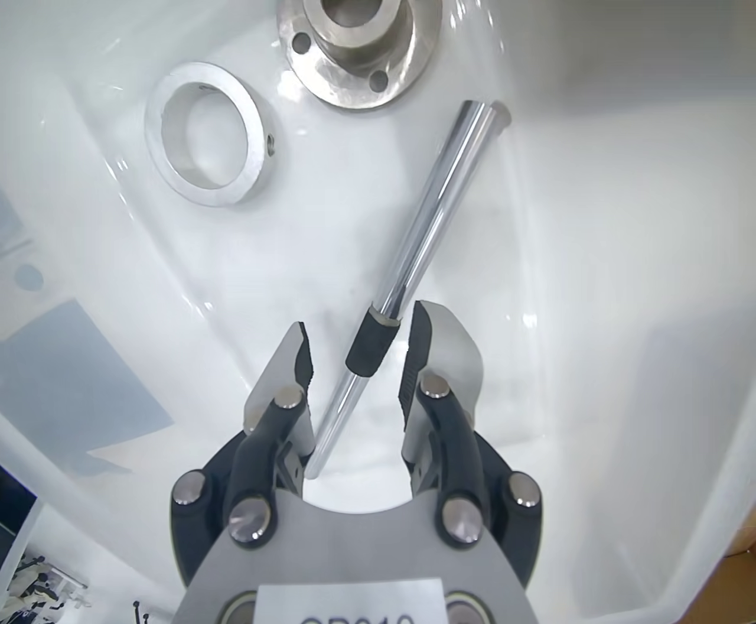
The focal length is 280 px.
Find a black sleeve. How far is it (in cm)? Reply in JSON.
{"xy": [373, 344], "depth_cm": 15.1}
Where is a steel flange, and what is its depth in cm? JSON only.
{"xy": [360, 54], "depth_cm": 10.1}
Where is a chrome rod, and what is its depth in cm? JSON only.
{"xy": [439, 201], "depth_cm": 12.4}
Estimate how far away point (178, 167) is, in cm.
12.8
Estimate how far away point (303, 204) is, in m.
0.136
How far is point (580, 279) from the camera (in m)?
0.139
